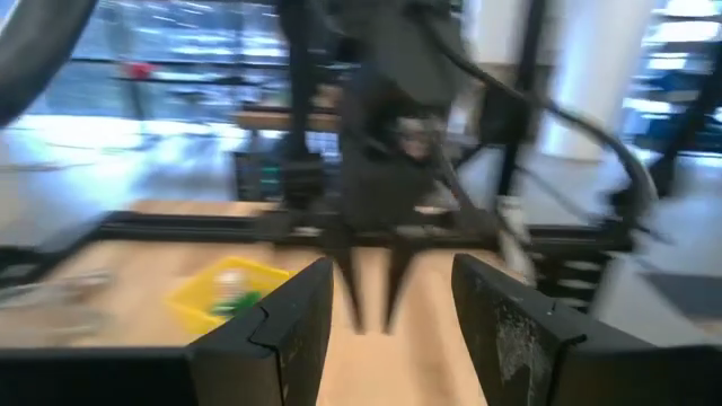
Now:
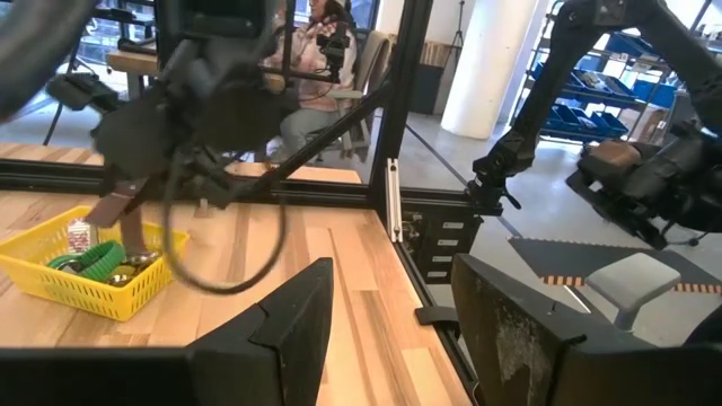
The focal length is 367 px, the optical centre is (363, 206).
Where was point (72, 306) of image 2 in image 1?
hidden
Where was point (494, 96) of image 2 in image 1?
[601, 113]
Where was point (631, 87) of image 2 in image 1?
out of view
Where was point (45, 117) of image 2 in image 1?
[182, 176]
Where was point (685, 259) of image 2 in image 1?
out of view
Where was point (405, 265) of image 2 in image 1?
hidden
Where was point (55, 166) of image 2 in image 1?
[199, 219]
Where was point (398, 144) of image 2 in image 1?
[517, 181]
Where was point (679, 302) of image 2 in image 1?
out of view
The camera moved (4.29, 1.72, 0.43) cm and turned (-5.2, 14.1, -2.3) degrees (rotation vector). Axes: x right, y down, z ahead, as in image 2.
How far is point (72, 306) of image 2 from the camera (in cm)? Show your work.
Same point in image 1: hidden, so can't triangulate
Estimated depth ≈ 38.8 cm
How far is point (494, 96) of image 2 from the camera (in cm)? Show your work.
Same point in image 1: (601, 113)
Lens distortion: small
Without the rotation = (601, 113) rotated by (5.2, -14.1, 2.3) degrees = (496, 97)
Parallax in x = 496 - 494 = 2 px, too small to triangulate
Estimated depth ≈ 419.1 cm
